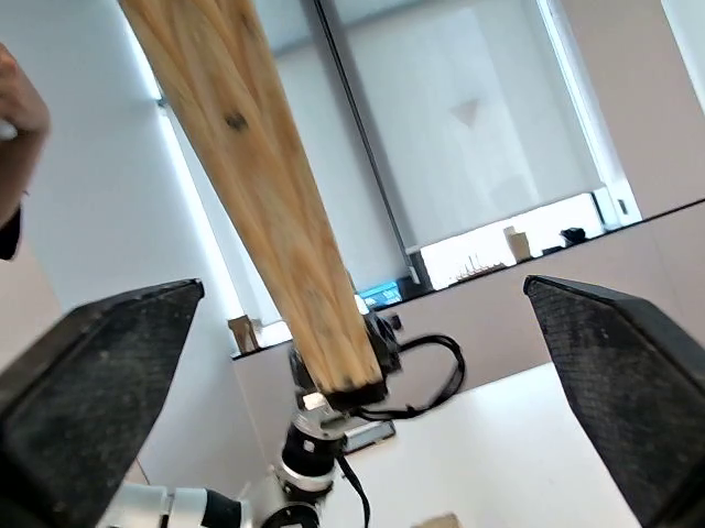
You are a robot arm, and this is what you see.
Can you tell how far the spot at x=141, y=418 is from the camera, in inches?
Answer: 2.7 in
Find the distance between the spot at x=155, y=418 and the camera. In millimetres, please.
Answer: 73 mm
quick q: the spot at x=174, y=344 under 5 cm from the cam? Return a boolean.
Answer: false
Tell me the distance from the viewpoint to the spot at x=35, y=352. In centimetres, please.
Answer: 5.0 cm
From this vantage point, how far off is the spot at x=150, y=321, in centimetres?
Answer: 7.5 cm
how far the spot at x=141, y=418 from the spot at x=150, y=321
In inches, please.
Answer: 0.8 in
